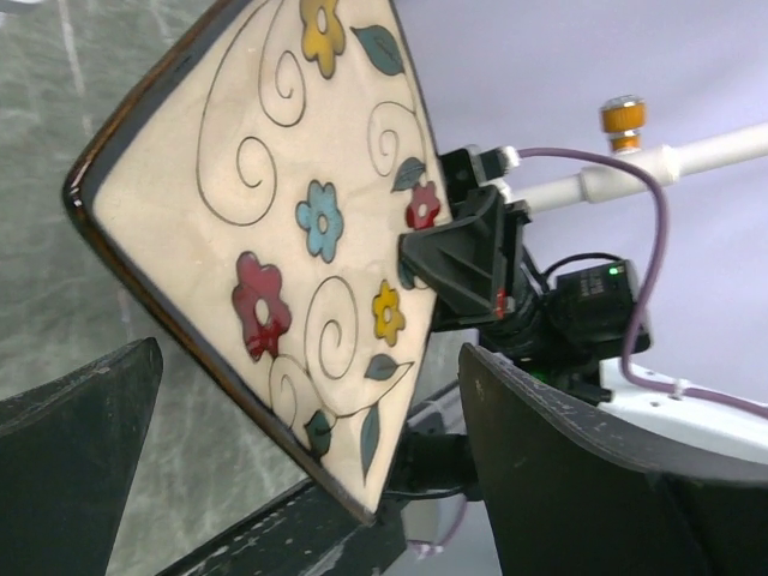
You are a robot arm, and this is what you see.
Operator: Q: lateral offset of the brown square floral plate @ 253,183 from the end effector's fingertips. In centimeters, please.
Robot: 2.0 cm to the left
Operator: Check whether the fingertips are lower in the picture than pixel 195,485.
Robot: no
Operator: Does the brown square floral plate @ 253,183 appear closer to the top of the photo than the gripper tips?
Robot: yes
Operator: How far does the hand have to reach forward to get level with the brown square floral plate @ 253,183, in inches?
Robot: 2.3 in
